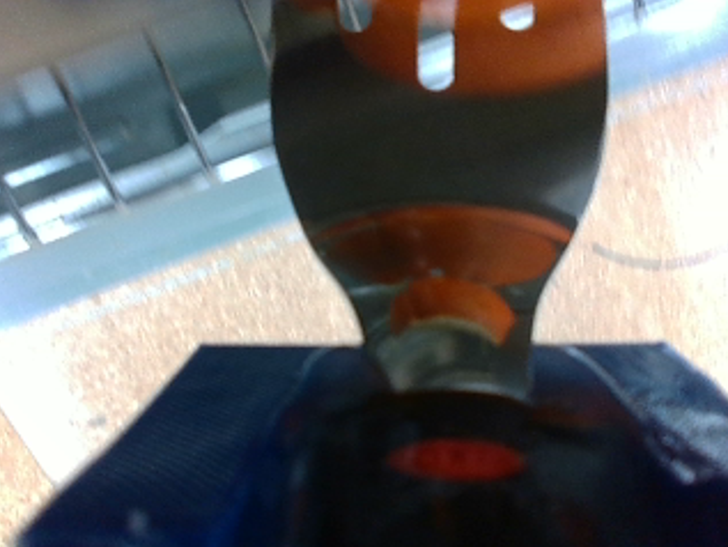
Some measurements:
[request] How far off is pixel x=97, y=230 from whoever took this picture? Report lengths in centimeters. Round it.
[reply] 20 cm
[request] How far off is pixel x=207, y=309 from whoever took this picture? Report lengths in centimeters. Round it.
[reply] 28 cm
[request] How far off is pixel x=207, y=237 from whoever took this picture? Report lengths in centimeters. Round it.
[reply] 20 cm
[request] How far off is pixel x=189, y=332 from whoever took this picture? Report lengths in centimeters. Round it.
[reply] 28 cm
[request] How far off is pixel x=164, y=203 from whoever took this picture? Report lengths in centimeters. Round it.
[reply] 20 cm
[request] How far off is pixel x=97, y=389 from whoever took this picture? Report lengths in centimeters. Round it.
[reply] 28 cm
